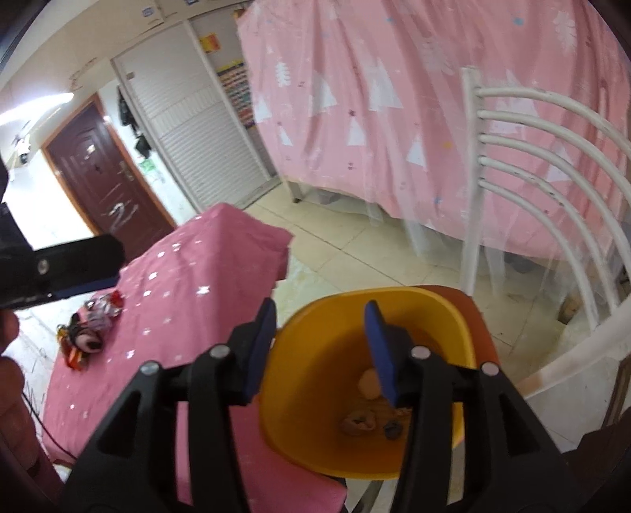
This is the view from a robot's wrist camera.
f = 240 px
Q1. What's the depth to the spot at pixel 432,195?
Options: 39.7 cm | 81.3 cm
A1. 81.3 cm

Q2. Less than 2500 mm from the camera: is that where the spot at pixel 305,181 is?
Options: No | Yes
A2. Yes

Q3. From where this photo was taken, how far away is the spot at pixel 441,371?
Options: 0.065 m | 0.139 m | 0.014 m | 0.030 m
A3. 0.065 m

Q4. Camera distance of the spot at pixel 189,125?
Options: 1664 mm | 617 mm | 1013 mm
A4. 1664 mm

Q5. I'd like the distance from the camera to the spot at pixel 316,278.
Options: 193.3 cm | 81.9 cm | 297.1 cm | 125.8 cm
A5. 125.8 cm

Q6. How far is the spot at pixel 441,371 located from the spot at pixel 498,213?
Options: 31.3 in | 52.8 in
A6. 31.3 in

